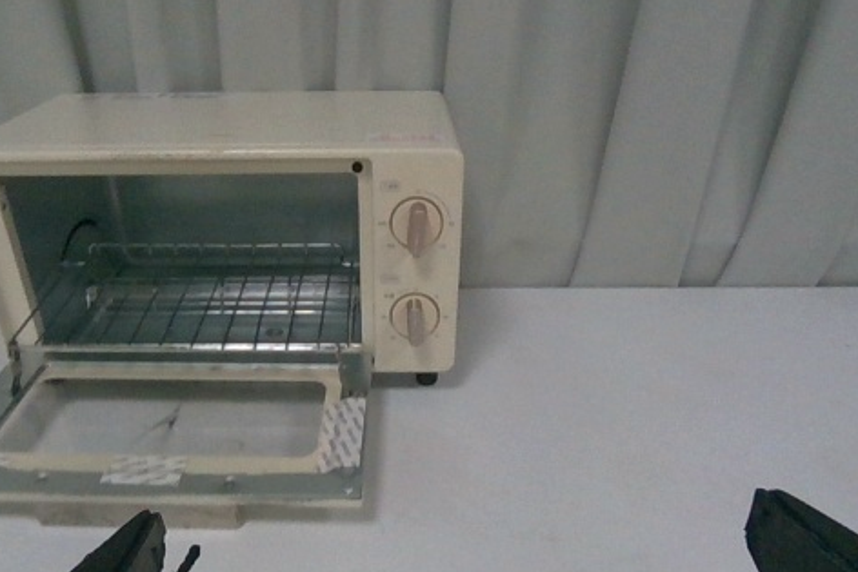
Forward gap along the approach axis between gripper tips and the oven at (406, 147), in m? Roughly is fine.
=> 0.42
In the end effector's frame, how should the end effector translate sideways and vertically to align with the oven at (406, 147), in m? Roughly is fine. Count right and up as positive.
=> 0.01, -0.06
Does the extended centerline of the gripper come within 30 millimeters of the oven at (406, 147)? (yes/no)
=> No
